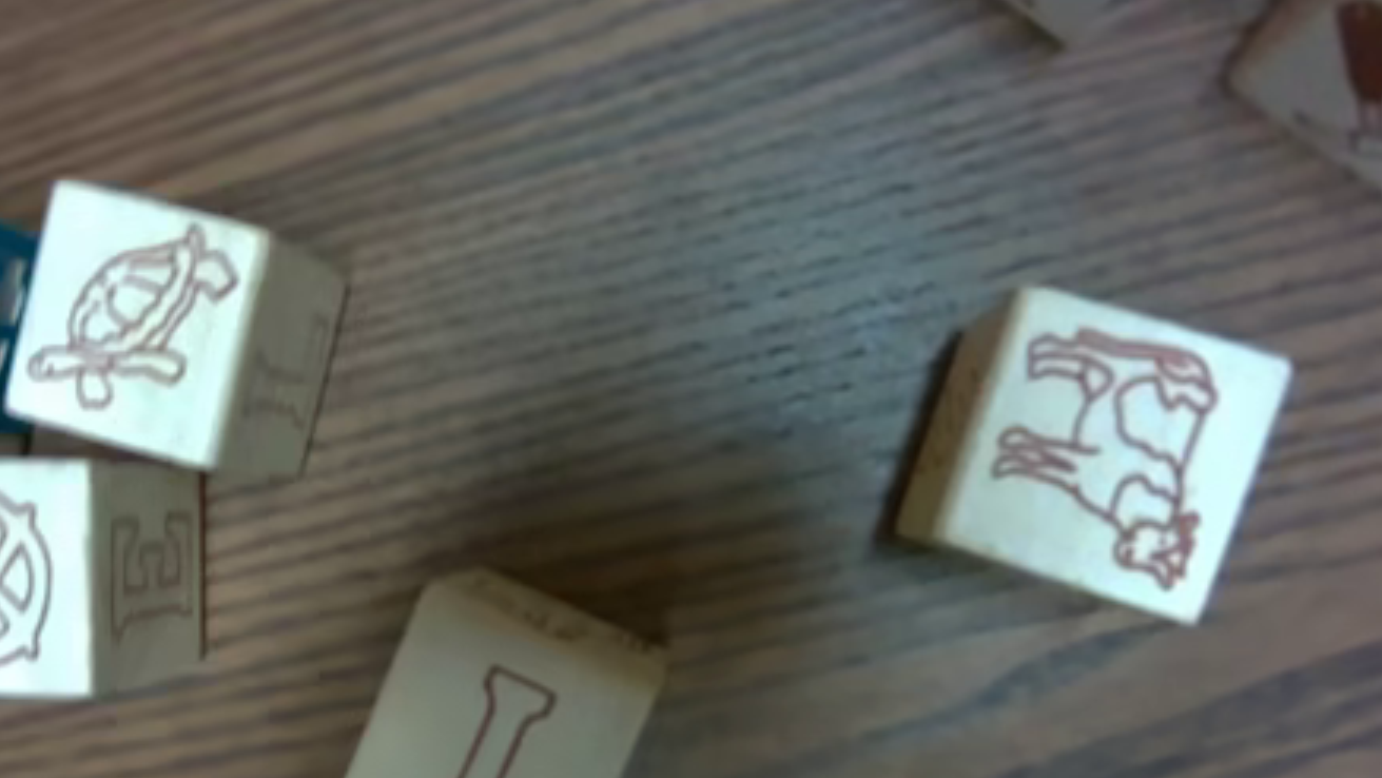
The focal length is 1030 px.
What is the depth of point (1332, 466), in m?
0.134
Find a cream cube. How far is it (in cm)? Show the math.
Location: (1102, 422)
Edge pixels: (1053, 578), (1136, 313)
Apparent size = √((1136 − 1053)² + (578 − 313)²) = 278 px
Real size ≈ 3.0 cm
Depth = focal length × real size ÷ apparent size = 1030 × 3.0 ÷ 278 = 11.1 cm
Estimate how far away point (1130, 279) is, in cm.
13.7
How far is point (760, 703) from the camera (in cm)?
14.6
